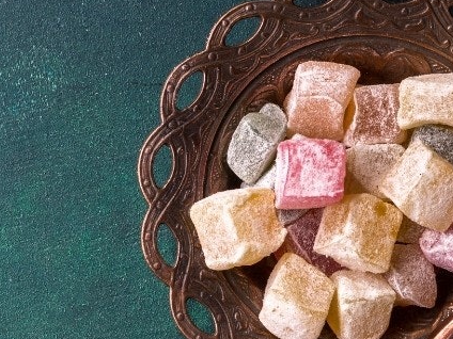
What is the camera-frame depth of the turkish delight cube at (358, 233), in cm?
57.4
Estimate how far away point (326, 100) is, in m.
0.575
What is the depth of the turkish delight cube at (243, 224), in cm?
57.3
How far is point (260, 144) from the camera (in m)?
0.577
